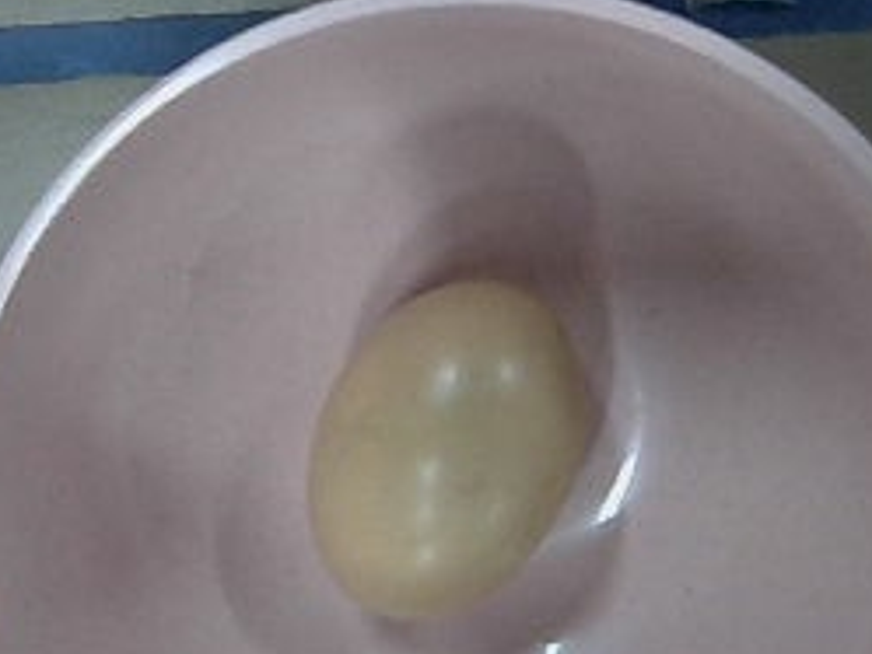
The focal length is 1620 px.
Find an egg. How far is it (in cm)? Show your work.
Pixel: (460, 417)
Edges: (368, 605), (524, 292)
Span in pixels = √((524 - 368)² + (605 - 292)²) = 350 px
Physical span ≈ 5.7 cm
Depth = focal length · physical span / span in pixels = 1620 · 5.7 / 350 = 26.4 cm
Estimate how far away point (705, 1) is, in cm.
27.7
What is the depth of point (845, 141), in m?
0.209
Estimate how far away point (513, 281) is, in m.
0.282
